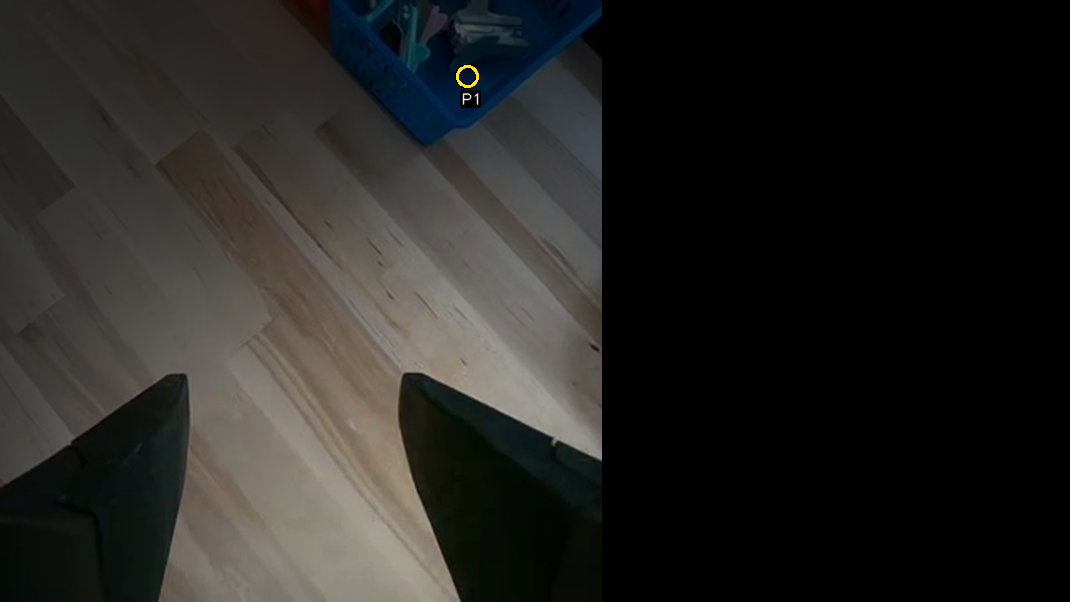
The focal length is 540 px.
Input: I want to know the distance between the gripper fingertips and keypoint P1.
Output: Keypoint P1 is located 31.5 cm from the end effector's fingertips.
